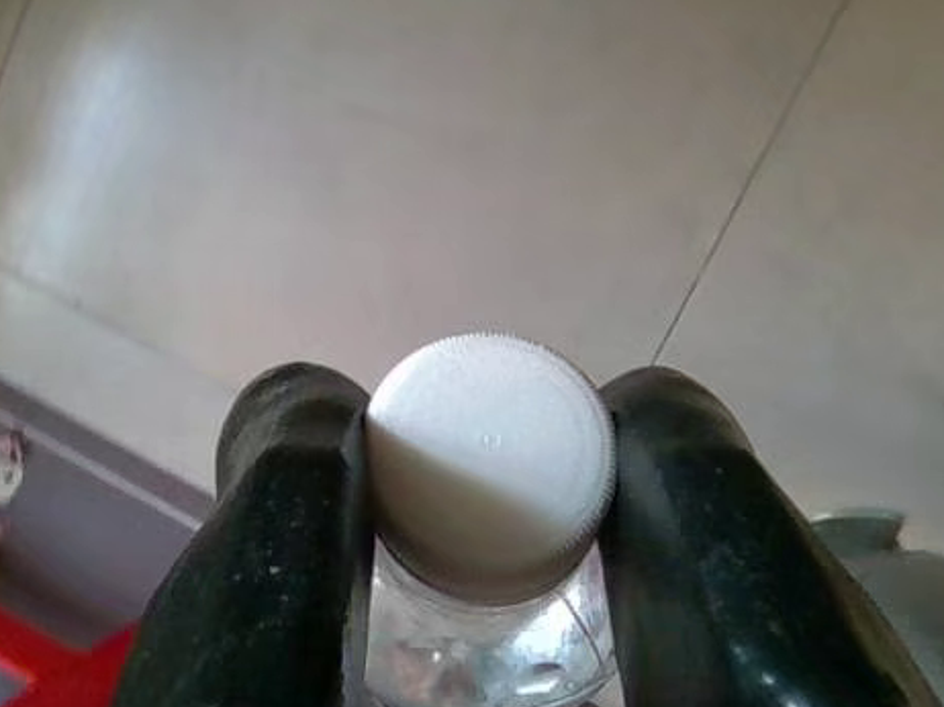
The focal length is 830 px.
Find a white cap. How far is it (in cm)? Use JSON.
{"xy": [489, 432], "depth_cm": 8.4}
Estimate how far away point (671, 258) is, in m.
0.615
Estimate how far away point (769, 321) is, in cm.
61.6
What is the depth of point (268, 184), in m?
0.687
